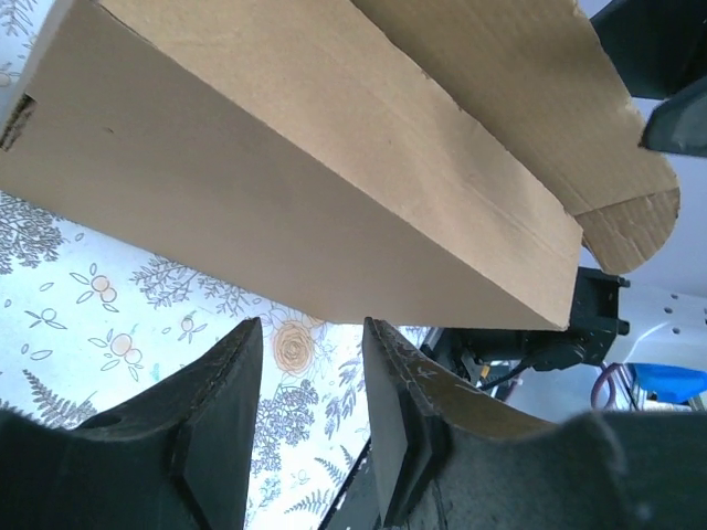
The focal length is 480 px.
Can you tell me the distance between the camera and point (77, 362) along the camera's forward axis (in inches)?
9.58

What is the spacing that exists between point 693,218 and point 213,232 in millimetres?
679

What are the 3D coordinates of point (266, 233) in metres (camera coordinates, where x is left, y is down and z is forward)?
(0.040, -0.015, 0.218)

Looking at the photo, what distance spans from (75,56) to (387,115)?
0.10m

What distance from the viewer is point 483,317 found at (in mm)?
265

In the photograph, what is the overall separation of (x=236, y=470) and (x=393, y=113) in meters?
0.13

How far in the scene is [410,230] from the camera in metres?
0.18

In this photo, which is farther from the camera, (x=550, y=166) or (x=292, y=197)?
(x=550, y=166)

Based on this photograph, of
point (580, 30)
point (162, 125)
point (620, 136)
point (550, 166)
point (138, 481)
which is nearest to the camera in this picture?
point (138, 481)

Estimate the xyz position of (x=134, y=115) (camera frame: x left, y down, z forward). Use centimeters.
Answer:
(6.8, -4.7, 14.4)

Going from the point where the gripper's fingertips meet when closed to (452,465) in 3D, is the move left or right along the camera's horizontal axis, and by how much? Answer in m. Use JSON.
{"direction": "right", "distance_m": 0.023}

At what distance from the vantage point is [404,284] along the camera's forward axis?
245 mm

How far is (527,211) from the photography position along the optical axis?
23.4cm

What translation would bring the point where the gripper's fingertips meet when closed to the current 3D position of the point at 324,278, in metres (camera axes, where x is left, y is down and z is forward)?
(0.005, -0.013, 0.120)

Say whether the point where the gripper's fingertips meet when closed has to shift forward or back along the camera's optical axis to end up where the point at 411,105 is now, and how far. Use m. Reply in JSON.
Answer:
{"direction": "forward", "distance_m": 0.029}

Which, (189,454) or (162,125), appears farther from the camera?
(162,125)

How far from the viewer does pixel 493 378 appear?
1.768ft

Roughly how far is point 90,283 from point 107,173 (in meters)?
0.10

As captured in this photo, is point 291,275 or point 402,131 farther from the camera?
point 291,275

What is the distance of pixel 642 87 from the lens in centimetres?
24.4

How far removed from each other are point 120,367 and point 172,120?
6.80 inches

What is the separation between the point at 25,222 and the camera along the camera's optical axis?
237 mm

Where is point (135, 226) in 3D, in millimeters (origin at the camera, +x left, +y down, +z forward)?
(116, -20, 245)

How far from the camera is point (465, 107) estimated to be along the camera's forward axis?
201 millimetres

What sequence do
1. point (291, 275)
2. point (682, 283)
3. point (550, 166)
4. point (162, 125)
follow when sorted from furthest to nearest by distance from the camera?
1. point (682, 283)
2. point (291, 275)
3. point (550, 166)
4. point (162, 125)

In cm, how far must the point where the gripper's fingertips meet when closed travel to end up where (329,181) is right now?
5.0

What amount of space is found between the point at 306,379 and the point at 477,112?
23.2 cm
